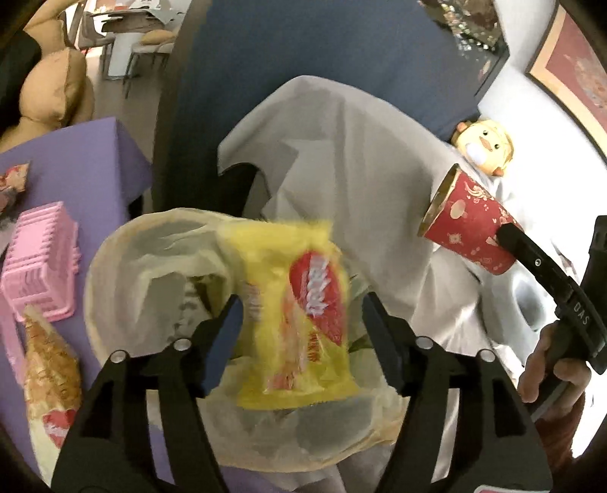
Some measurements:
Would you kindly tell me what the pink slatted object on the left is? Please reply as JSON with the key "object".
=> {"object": "plastic basket"}
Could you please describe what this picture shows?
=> A black gripper is positioned over a bag-lined bin with a shiny yellow packet between its jaws, while a hand-held gripper on the right holds a red patterned cup in a furnished room.
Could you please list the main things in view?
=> Snack packets, lined bin, pink basket, purple-covered table, red cup, grippers, grey cloth, plush toy, chairs, framed picture
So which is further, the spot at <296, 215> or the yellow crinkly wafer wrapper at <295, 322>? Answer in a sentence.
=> The more distant is the spot at <296, 215>.
